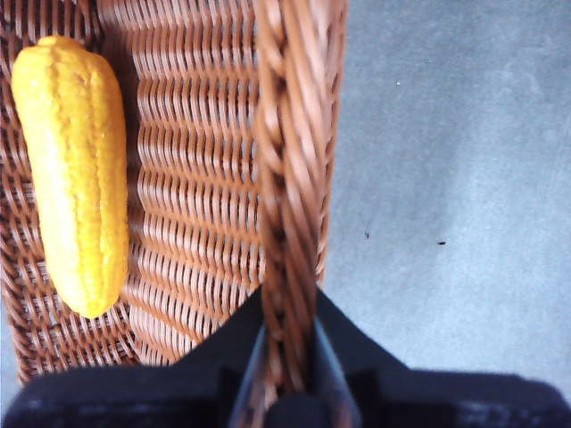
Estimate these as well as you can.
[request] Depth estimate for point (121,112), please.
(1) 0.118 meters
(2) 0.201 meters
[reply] (2)
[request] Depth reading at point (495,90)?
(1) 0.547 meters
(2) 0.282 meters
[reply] (2)
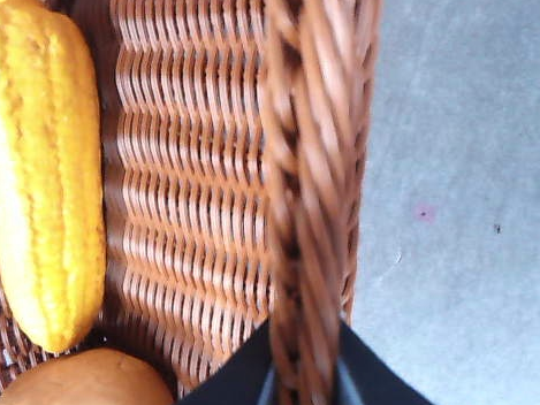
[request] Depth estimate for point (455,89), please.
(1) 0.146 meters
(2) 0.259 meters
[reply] (2)
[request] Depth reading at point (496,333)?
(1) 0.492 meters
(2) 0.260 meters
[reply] (2)
